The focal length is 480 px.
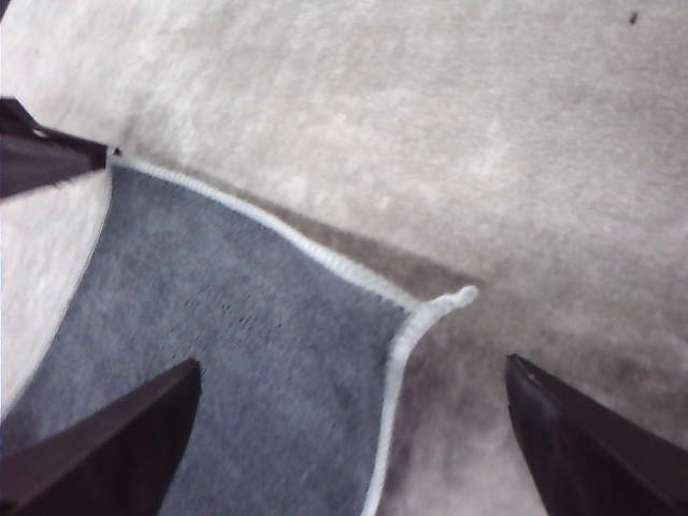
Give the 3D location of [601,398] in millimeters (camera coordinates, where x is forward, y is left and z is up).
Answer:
(123, -62, -36)

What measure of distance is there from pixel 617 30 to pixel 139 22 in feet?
1.149

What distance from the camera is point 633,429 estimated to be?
87 mm

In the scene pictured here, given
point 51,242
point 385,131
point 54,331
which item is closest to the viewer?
point 385,131

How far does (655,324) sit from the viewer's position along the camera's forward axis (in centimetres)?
12.1

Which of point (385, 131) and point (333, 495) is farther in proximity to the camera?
point (385, 131)

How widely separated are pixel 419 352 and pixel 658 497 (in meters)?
0.089

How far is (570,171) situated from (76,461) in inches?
5.48

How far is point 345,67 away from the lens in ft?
0.714

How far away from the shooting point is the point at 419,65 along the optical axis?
0.191 meters

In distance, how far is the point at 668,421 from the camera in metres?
0.114

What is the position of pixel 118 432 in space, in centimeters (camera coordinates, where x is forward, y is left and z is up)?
(8.7, 4.2, -3.1)

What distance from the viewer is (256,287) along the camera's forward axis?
211mm

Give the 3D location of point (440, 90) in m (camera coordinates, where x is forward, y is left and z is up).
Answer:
(0.182, -0.032, 0.062)

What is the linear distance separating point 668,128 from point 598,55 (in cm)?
3.4

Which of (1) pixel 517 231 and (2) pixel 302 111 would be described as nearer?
(1) pixel 517 231

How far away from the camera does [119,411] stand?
0.095m

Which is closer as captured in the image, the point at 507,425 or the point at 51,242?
the point at 507,425

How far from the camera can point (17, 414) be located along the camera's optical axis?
30.5 cm

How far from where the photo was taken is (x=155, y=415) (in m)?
0.099

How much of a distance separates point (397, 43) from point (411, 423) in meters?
0.149

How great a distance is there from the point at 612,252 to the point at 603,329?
0.83 inches

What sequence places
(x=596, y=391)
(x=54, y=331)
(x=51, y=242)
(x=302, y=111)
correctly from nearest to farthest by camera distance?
(x=596, y=391), (x=302, y=111), (x=54, y=331), (x=51, y=242)
